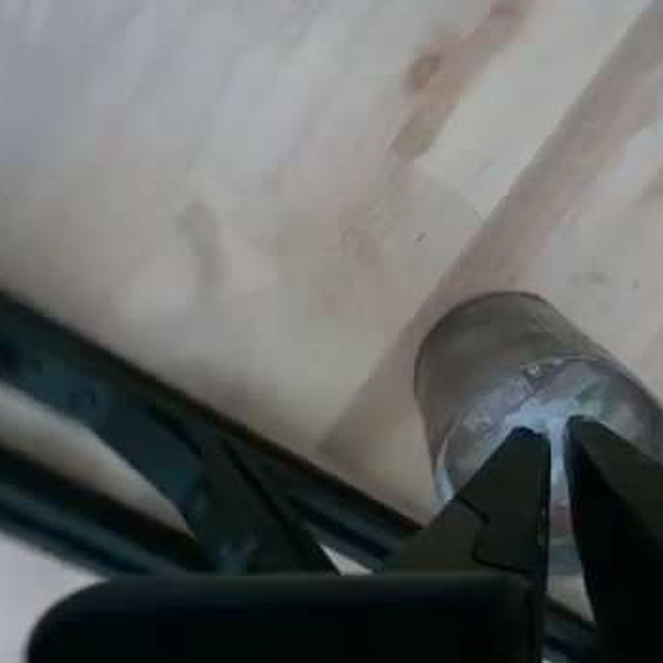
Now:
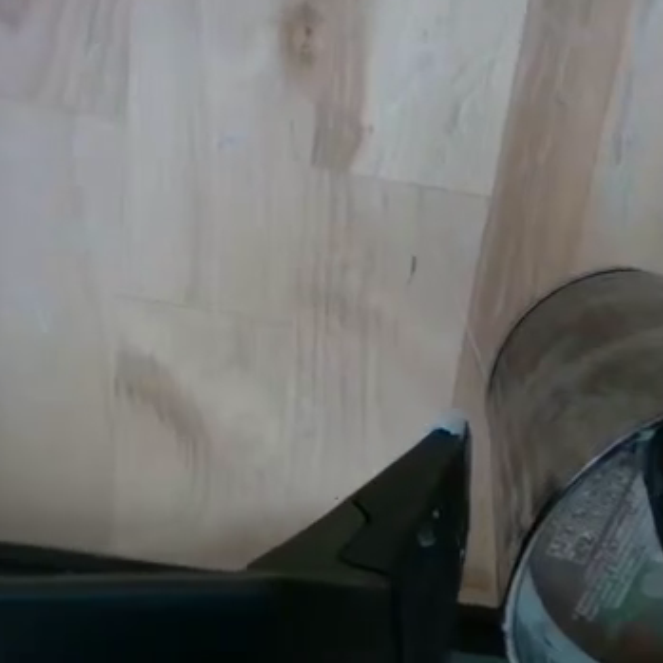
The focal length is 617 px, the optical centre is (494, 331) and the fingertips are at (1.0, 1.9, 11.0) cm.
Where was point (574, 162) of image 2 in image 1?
[542, 224]
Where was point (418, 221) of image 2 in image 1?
[438, 212]
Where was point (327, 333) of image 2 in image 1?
[345, 250]
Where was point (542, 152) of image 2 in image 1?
[527, 209]
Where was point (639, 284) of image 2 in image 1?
[545, 309]
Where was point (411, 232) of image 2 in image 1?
[429, 216]
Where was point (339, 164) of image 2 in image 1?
[407, 155]
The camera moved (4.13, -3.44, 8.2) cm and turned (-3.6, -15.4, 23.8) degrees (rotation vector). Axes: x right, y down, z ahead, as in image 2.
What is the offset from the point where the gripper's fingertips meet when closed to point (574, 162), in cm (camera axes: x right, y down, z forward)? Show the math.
Same point in image 1: (542, 224)
Lens distortion: small
Corrected for the turn = (542, 224) rotated by (3.6, 15.4, -23.8) degrees = (653, 132)
Disparity in x = 653 - 574 = 79 px
Pixels from centre = 653 - 494 = 159 px
Depth = (focal length * move right - pixels from centre * move ahead) / disparity = (617 * 4.13 - 159 * 8.2) / 79 = (2548.21 - 1303.8) / 79 = 1244.41 / 79 = 15.8 cm
Right of the camera = (x - centre x) * depth / focal length = (574 - 494) * 15.8 / 617 = 2.0 cm
Down from the camera = (y - centre y) * depth / focal length = (162 - 331) * 15.8 / 617 = -4.3 cm
Offset = (right, down, depth) - fingertips = (2.0, -4.3, 15.8) - (1.0, 1.9, 11.0) = (1.0, -6.2, 4.8) cm
Between the fingers? no
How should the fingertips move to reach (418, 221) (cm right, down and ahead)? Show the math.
Same point in image 1: (438, 212)
Lens distortion: small
Corrected for the turn = (438, 212) rotated by (3.6, 15.4, -23.8) degrees = (548, 171)
Disparity in x = 548 - 418 = 130 px
Pixels from centre = 548 - 494 = 54 px
Depth = (focal length * move right - pixels from centre * move ahead) / disparity = (617 * 4.13 - 54 * 8.2) / 130 = (2548.21 - 442.8) / 130 = 2105.41 / 130 = 16.2 cm
Right of the camera = (x - centre x) * depth / focal length = (418 - 494) * 16.2 / 617 = -2.0 cm
Down from the camera = (y - centre y) * depth / focal length = (221 - 331) * 16.2 / 617 = -2.9 cm
Offset = (right, down, depth) - fingertips = (-2.0, -2.9, 16.2) - (1.0, 1.9, 11.0) = (-3.0, -4.8, 5.2) cm
Between the fingers? no
